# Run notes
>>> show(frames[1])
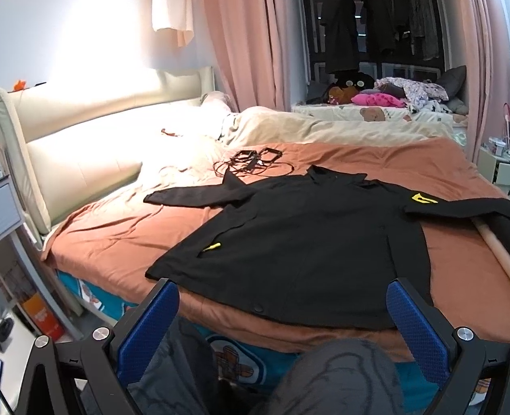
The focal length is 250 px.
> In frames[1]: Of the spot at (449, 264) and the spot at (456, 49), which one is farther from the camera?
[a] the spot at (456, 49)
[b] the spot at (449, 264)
[a] the spot at (456, 49)
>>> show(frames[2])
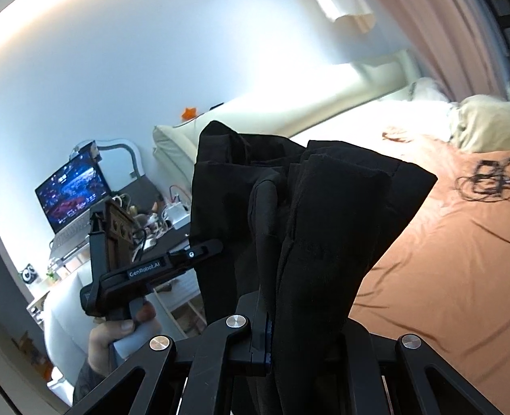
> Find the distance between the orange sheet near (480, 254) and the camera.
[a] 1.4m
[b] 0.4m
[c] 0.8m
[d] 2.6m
[b] 0.4m
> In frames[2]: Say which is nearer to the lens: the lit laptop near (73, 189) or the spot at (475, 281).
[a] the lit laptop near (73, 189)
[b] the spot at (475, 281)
[b] the spot at (475, 281)
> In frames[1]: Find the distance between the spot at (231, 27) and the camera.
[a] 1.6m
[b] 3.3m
[a] 1.6m
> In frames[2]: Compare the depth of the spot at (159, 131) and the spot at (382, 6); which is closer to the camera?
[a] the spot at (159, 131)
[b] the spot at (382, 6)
[a] the spot at (159, 131)
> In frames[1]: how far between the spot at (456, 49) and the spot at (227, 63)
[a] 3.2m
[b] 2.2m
[b] 2.2m
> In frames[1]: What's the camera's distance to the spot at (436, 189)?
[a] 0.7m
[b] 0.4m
[a] 0.7m
